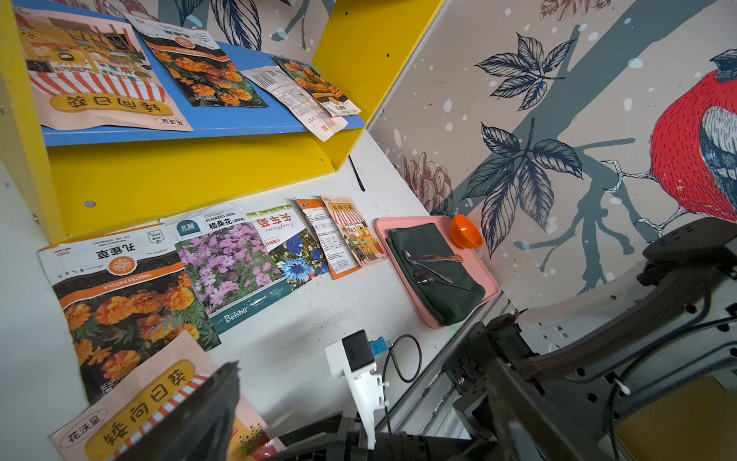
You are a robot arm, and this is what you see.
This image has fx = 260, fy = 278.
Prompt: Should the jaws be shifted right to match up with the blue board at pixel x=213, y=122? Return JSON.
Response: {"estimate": false}

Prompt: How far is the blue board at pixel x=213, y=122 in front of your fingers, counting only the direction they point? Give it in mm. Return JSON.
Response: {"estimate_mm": 271}

